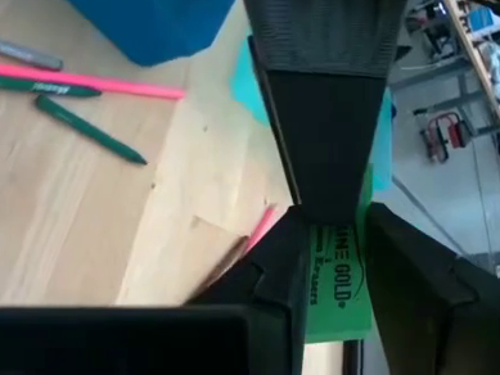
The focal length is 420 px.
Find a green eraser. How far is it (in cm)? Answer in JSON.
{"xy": [338, 315], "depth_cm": 10.3}
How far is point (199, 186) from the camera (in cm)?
36.9
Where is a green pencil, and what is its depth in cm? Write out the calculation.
Pixel: (44, 103)
Edge pixels: (36, 99), (142, 163)
Apparent span = sqrt((142 - 36)^2 + (163 - 99)^2) = 124 px
True span: about 8.4 cm
Distance from the camera = focal length * true span / apparent span = 420 * 8.4 / 124 = 28.5 cm
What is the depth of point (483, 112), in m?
3.944
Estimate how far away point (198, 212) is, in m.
0.360
